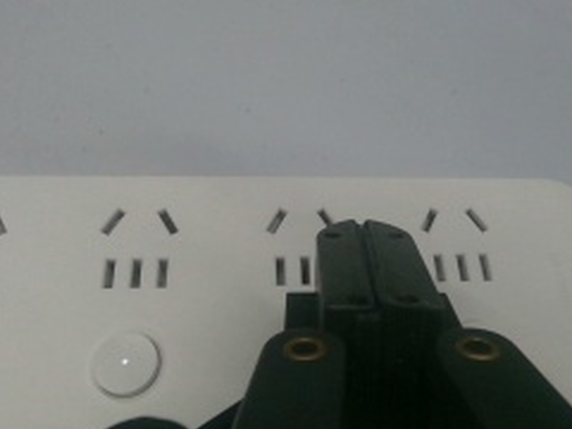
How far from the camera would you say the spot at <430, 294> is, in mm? 79
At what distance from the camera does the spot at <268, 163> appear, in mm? 182
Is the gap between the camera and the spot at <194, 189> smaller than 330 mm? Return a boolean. True
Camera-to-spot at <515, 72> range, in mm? 212
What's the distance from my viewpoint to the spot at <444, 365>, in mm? 66
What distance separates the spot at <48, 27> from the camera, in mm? 203
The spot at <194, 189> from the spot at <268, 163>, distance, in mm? 48
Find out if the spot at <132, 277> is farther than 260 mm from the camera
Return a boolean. False
